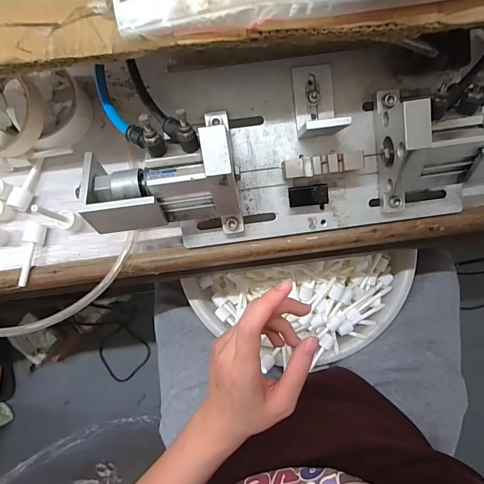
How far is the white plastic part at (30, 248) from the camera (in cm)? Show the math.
Endpoints: (37, 222), (21, 288)
Physical size ~ 6.9 cm
Size in the image = sqrt((37 - 21)**2 + (288 - 222)**2) = 68 px
Focal length ~ 350 px
Depth = focal length * physical size / size in the image = 350 * 6.9 / 68 = 35.5 cm
